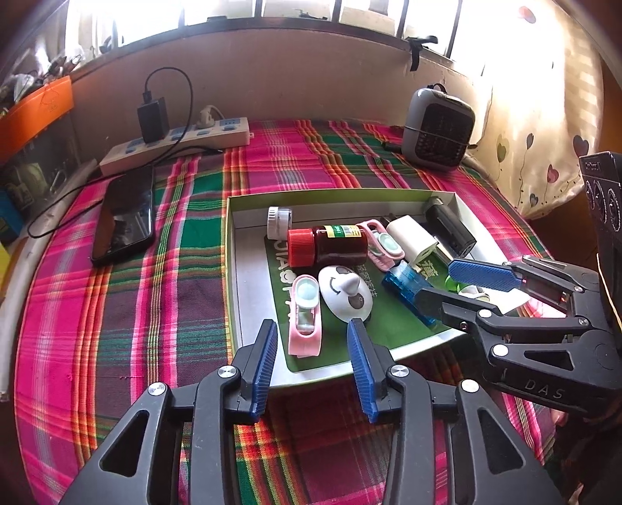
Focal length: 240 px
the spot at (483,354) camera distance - 3.1in
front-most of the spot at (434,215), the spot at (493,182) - The spot at (434,215)
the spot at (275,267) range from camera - 7.2in
